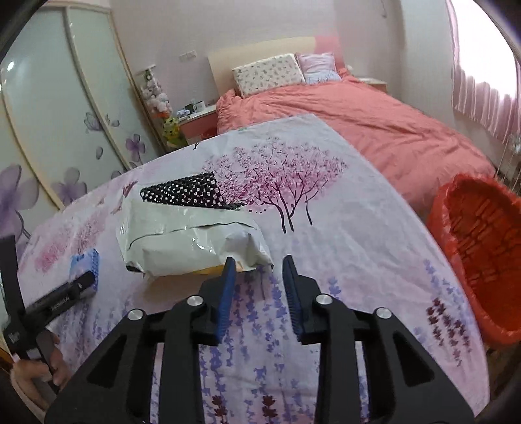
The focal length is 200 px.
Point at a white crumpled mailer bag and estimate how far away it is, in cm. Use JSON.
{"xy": [192, 241], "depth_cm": 12.3}
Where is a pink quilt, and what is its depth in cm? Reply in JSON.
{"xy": [374, 121], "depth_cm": 89.6}
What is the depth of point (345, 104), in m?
1.16
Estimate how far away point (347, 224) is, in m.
0.18
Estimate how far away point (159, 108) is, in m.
1.71
